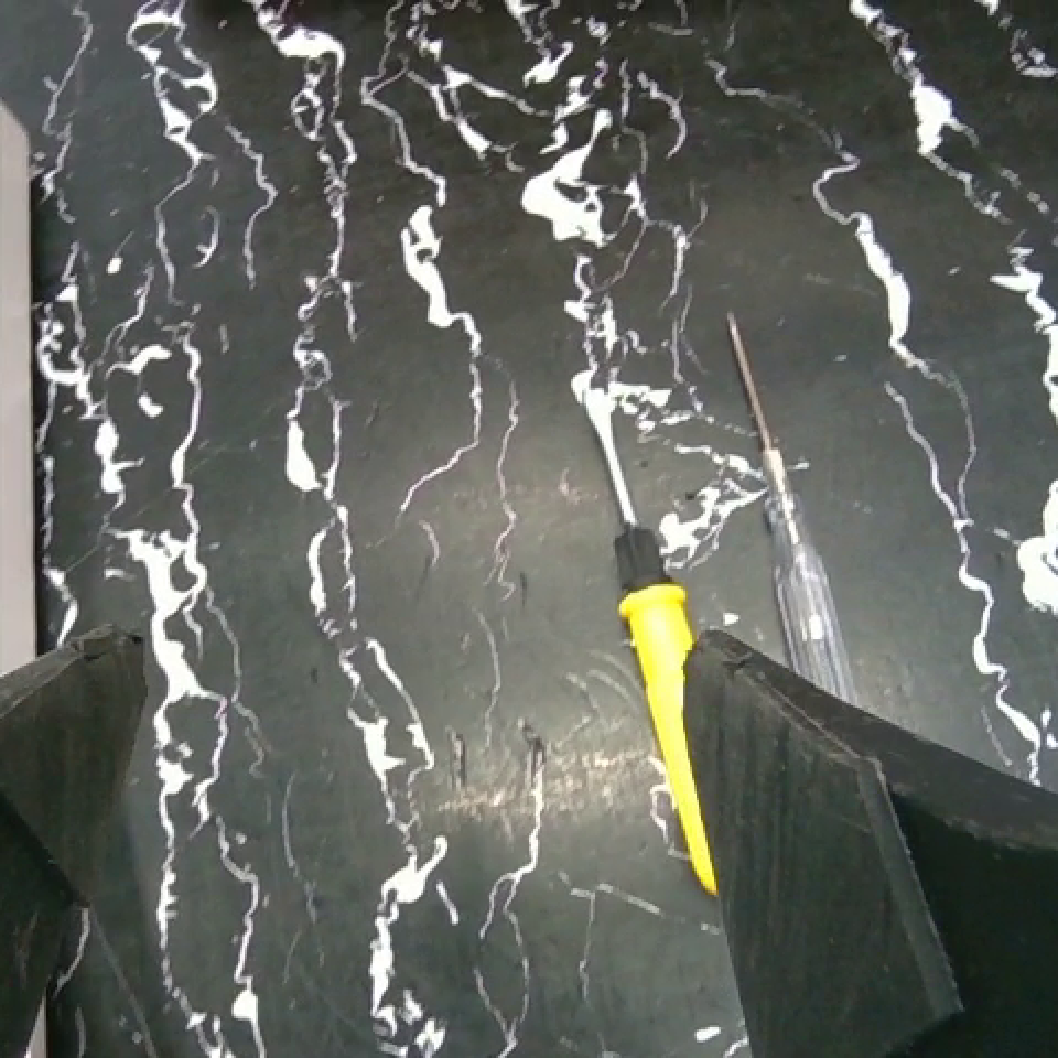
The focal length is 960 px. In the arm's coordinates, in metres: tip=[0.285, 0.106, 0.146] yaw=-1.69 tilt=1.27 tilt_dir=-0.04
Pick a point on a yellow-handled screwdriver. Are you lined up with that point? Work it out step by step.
Yellow-handled screwdriver: pixel (651, 607)
Spot straight below the gripper: (531, 776)
Error right in the picture: about 0.038 m
Error up in the picture: about 0.043 m
Picture right, in the arm's axes = (cos(yaw), sin(yaw)) = (cos(-1.69), sin(-1.69)) = (-0.119, -0.993)
Picture up, in the arm's axes = (-sin(yaw), cos(yaw)) = (0.993, -0.119)
Move = error right * picture right + error up * picture up = 0.038 * (-0.119, -0.993) + 0.043 * (0.993, -0.119) = (0.038, -0.043) m
Goal = tip + move = (0.285, 0.106) + (0.038, -0.043) = (0.323, 0.063) m
Length of the move = sqrt(0.038^2 + (-0.043)^2) = 0.057 m
Lined up (within 0.02 m)? 0.057 >= 0.02, so no
